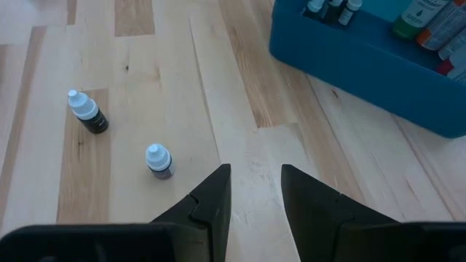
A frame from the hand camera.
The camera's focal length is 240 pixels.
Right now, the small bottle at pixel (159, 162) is 9.1 cm from the gripper tips.
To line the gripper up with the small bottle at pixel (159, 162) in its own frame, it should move 6.5 cm left and 2.6 cm down.
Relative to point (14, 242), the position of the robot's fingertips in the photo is higher.
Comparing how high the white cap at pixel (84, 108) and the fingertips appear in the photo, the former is higher.
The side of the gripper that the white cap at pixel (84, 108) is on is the left.
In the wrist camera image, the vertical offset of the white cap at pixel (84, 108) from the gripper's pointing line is 0.9 cm up.
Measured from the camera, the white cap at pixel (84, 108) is 18.5 cm away.
